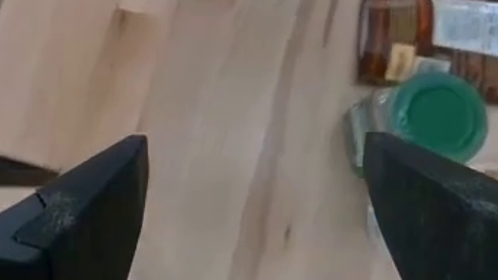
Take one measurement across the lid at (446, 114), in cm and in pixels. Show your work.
Real size ≈ 4.3 cm
Edge pixels: (397, 93), (486, 132)
Size in pixels = √((486 - 397)² + (132 - 93)²) = 97 px
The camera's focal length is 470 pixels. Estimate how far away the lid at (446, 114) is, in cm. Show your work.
Depth = focal length · real size / size in pixels = 470 · 4.3 / 97 = 20.8 cm
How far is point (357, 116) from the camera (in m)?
0.31
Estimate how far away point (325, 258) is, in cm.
30.4
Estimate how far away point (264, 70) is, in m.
0.34
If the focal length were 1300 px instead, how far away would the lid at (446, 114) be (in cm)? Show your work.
Depth = focal length · real size / size in pixels = 1300 · 4.3 / 97 = 57.6 cm
